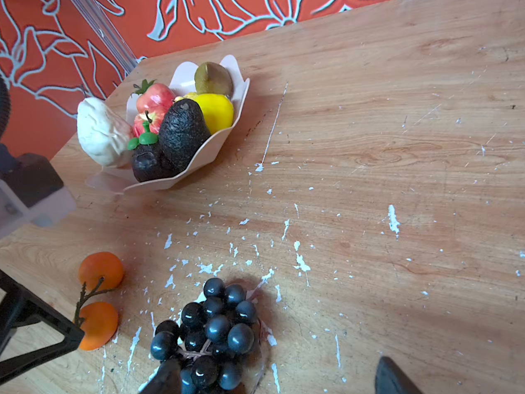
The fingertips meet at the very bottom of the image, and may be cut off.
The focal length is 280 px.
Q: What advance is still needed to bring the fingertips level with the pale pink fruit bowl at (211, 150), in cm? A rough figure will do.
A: It's 27 cm.
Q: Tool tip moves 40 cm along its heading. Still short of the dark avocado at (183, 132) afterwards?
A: no
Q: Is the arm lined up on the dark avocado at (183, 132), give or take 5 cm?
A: no
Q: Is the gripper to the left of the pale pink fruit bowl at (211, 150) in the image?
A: no
